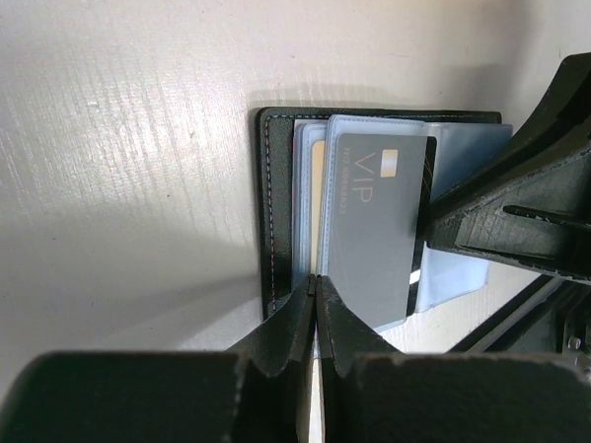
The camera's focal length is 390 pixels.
Query: Looking at this image, is the card holder near (274, 121) placed to the right or the left of the dark grey card near (378, 168)?
Result: left
Query: Advancing 2.1 inches: do the gripper fingertips pass the card holder near (274, 121)? (Y/N)
Result: Y
